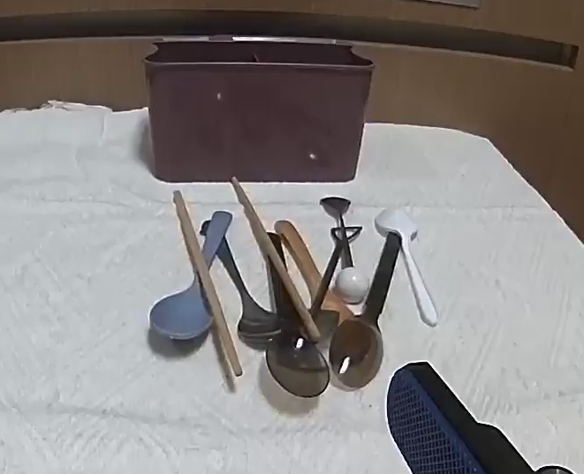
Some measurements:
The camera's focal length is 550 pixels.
Query: Which is the far one, pixel (481,174) or the purple box seen at (256,122)? Answer "skip" if you can't see it.
Result: That would be pixel (481,174).
Query: Do you see a chopstick anywhere? Return a boolean.
Result: true
Query: Estimate the distance between the camera and the white cloth seen at (22,276). Roughly is fine. Answer "skip" if you can't see it.
Result: Looks like 32 centimetres.
Query: What's the length of the vector from pixel (442,118) to pixel (542,69)? Roughly is fine.
Result: It comes to 15 centimetres.
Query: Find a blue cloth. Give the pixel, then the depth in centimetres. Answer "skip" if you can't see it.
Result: skip
